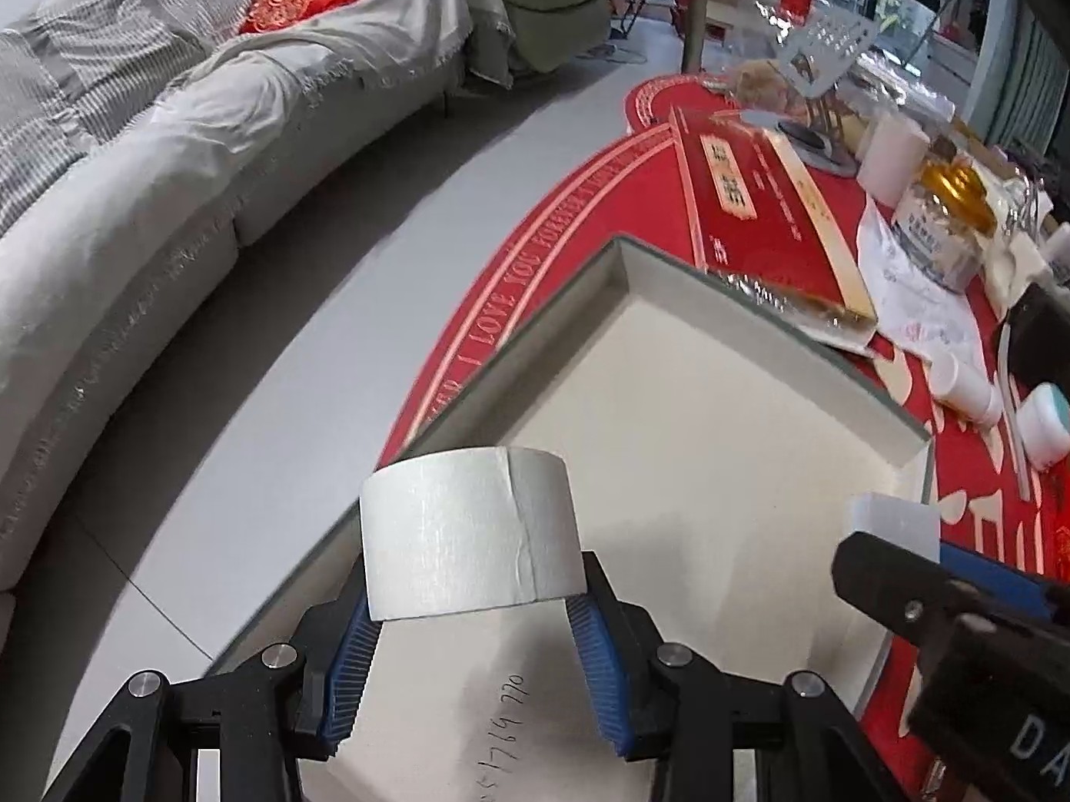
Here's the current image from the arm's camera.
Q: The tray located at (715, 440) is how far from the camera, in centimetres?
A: about 20.0 cm
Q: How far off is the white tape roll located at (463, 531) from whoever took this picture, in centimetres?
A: about 8.0 cm
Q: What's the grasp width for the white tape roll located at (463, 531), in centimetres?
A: about 2.8 cm
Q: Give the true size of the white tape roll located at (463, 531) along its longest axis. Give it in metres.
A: about 0.042 m
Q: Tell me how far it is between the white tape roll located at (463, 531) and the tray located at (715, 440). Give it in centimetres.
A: about 16.6 cm
